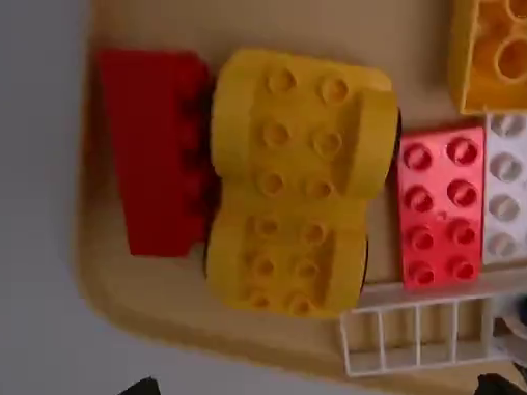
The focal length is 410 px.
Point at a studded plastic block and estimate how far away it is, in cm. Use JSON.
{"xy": [304, 129], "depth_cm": 12.7}
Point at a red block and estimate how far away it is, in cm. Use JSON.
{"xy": [157, 92], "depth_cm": 11.7}
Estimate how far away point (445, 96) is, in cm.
14.5
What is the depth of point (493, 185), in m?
0.152
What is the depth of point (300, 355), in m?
0.196
